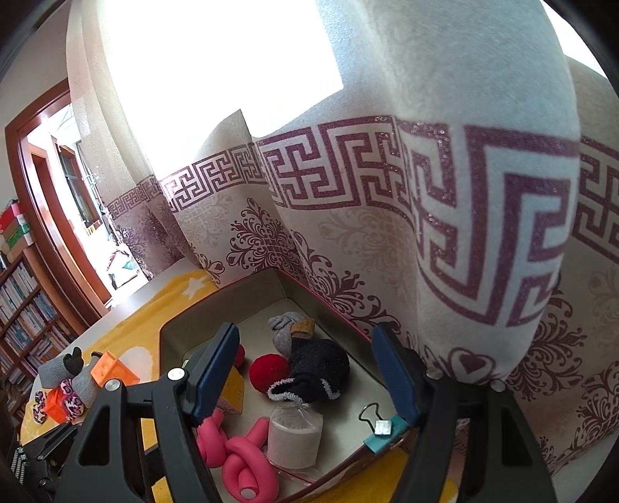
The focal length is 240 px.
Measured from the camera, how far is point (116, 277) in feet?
8.030

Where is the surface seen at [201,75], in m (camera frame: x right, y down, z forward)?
(-0.124, -0.227, 0.198)

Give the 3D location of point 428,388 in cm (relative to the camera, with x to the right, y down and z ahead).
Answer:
(4.3, 4.3, 6.6)

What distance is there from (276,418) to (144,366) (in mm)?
277

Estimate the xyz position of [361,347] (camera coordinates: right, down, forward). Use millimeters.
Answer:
(46, 68, 181)

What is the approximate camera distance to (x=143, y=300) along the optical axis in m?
0.481

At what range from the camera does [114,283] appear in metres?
2.431

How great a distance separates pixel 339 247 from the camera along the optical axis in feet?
0.495

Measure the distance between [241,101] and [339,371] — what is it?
0.217 m

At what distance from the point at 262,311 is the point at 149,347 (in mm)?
217

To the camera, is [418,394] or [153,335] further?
[153,335]

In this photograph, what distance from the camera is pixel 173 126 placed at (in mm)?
224

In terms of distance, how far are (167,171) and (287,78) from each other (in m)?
0.216

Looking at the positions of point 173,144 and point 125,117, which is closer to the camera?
point 173,144

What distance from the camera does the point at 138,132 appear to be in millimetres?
207

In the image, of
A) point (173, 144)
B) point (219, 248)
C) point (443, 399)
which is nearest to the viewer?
point (443, 399)

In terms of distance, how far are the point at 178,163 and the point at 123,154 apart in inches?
11.76

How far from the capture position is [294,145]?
12.0cm

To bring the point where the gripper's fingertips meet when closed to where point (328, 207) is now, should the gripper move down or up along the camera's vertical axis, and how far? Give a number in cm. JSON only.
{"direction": "up", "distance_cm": 7.0}

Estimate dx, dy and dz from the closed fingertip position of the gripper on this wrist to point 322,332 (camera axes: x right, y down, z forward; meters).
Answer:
(0.018, 0.037, 0.121)

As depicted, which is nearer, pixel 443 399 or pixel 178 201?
pixel 443 399

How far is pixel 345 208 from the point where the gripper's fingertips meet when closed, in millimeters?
71

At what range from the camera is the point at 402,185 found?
9.1cm

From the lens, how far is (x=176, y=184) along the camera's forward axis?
25.2 cm

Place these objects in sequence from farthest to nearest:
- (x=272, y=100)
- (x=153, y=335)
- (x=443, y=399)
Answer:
(x=153, y=335) → (x=272, y=100) → (x=443, y=399)

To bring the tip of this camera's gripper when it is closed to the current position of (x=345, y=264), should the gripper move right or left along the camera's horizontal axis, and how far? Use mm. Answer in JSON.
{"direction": "right", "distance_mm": 26}

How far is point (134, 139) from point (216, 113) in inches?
11.69
